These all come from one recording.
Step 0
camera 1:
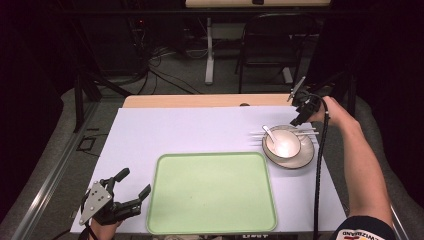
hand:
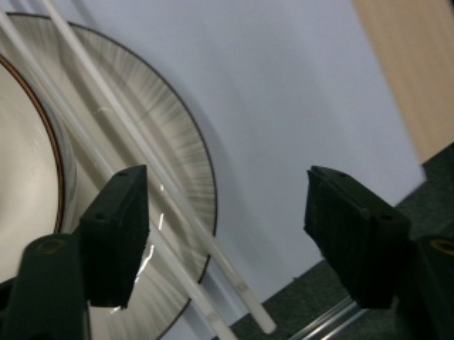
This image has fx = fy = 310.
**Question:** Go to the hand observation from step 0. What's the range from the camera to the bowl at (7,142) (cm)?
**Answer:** about 13.8 centimetres

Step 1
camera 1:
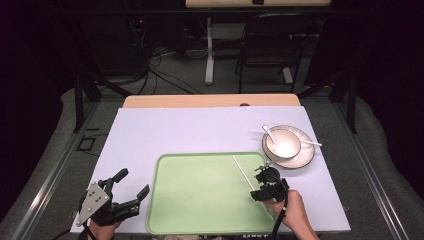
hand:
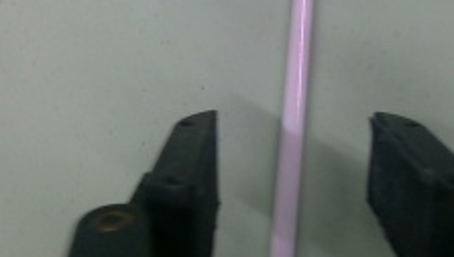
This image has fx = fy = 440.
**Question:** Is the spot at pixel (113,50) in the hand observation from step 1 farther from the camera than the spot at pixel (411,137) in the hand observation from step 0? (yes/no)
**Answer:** no

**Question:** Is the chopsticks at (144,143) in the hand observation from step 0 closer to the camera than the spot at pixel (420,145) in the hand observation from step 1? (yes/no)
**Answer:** no

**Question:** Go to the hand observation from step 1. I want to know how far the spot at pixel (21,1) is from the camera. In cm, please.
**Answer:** about 13.2 centimetres

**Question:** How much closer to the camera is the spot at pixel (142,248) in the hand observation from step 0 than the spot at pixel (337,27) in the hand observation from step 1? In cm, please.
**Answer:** 2.7 centimetres

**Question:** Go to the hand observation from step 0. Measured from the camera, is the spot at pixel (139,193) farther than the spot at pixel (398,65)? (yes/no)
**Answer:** no

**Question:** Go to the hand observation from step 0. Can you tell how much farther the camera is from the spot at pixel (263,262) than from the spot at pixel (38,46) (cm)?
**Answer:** about 6.7 centimetres

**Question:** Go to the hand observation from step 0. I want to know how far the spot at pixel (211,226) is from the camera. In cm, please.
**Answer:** about 16.1 centimetres

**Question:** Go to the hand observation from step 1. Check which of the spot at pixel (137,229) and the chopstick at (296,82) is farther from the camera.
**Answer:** the chopstick at (296,82)

